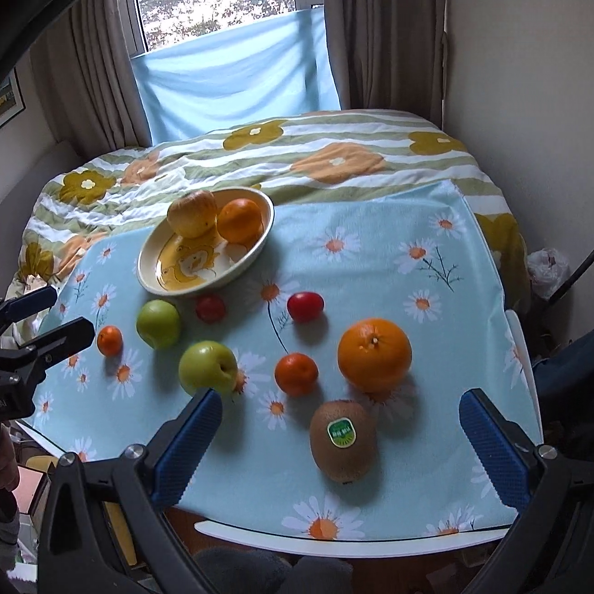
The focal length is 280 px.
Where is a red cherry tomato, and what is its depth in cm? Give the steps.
Position in the image: (304, 306)
Edges: (287, 311), (323, 302)
Apparent size = sqrt((323 - 287)**2 + (311 - 302)**2) = 37 px
Physical size ~ 3.5 cm
Distance from the camera = focal length * physical size / apparent size = 280 * 3.5 / 37 = 26.5 cm
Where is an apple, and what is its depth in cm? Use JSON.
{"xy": [207, 363], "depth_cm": 20.8}
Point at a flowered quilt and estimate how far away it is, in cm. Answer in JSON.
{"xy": [365, 153], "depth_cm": 78.6}
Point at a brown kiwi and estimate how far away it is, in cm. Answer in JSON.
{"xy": [342, 430], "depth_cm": 18.5}
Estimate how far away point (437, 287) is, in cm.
29.1
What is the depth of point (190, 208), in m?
0.305
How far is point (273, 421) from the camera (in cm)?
22.6
